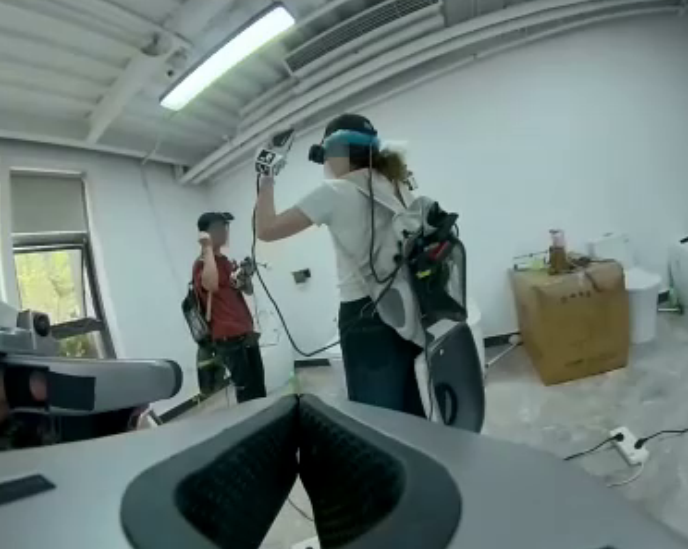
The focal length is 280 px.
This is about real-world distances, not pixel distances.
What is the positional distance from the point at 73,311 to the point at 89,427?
2.85 m

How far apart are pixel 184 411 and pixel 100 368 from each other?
116.43 inches

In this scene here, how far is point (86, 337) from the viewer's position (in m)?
1.87

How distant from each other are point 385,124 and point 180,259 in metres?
2.56

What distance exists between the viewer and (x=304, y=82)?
2.06 m

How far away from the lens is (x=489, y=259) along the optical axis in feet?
7.51

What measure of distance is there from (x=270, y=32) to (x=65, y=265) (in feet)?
8.50

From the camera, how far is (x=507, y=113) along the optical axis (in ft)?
6.78

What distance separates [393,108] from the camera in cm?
239.1

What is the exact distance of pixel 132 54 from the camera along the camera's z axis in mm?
1286

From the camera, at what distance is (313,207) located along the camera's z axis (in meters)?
0.86

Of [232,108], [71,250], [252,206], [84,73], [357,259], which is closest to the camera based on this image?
[357,259]

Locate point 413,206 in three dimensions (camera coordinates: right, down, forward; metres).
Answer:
(0.206, -0.199, 0.807)

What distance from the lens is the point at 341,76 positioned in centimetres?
202.0

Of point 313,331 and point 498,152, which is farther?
point 313,331

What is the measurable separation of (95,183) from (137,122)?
742mm

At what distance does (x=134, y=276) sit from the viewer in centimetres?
225.4

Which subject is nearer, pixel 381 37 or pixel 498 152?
pixel 381 37

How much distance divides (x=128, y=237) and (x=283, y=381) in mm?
2211

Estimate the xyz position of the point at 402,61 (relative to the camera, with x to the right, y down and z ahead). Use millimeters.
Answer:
(538, -1757, 1986)

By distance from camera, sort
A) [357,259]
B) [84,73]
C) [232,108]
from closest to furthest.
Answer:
1. [357,259]
2. [84,73]
3. [232,108]

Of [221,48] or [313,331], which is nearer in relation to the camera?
[221,48]

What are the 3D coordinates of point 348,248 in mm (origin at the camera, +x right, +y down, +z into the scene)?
(15, -82, 880)
